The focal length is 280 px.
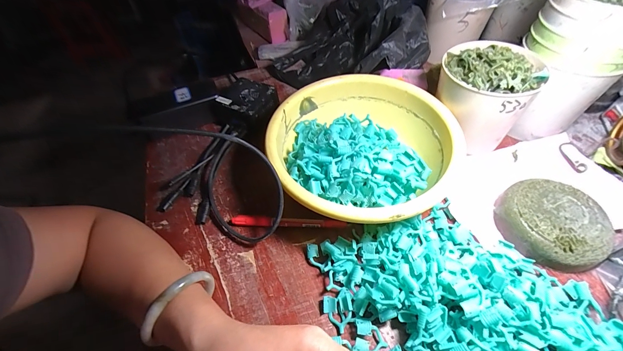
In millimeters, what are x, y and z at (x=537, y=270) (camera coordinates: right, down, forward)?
(239, 101, 296)

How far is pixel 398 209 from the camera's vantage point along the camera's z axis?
0.899 feet

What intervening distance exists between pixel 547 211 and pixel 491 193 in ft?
0.214

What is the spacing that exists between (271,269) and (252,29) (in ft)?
2.197

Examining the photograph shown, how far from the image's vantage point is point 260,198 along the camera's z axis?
371 mm

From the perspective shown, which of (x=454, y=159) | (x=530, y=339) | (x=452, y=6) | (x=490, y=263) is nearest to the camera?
(x=530, y=339)

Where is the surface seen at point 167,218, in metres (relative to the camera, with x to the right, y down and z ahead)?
(-0.189, 0.057, 0.365)

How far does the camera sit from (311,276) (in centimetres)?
31.3

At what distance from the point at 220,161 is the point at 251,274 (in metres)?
0.176

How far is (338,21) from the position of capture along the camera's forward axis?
1.708 ft

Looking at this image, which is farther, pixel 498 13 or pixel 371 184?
pixel 498 13

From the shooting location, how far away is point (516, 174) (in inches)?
15.03

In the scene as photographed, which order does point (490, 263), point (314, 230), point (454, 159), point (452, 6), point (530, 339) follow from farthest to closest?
point (452, 6) > point (314, 230) > point (454, 159) > point (490, 263) > point (530, 339)

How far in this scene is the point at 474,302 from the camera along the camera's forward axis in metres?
0.249

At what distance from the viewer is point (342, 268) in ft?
0.988

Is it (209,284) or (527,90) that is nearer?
(209,284)

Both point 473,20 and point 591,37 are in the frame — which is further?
point 473,20

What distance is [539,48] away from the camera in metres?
0.338

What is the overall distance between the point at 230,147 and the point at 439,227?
307 mm

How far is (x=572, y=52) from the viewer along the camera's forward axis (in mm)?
310

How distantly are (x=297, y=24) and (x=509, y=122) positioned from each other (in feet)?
1.624

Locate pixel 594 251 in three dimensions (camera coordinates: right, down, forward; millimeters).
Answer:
(286, 77, 281)

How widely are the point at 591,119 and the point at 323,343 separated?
533 millimetres
